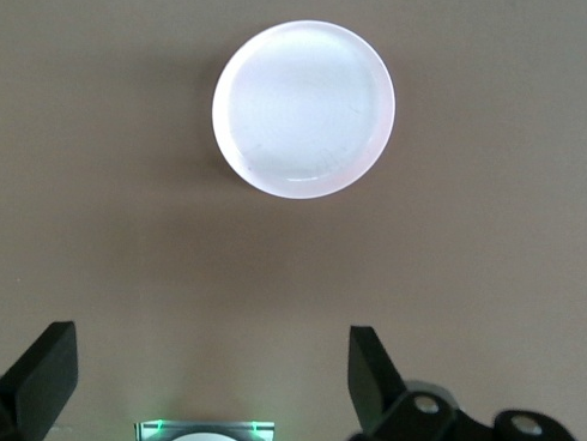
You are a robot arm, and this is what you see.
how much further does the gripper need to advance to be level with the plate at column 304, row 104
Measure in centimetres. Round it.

33 cm along the approach axis.

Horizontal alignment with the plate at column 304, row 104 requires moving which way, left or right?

Right!

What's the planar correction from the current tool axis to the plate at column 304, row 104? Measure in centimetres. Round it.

Move 7 cm right and 9 cm up.

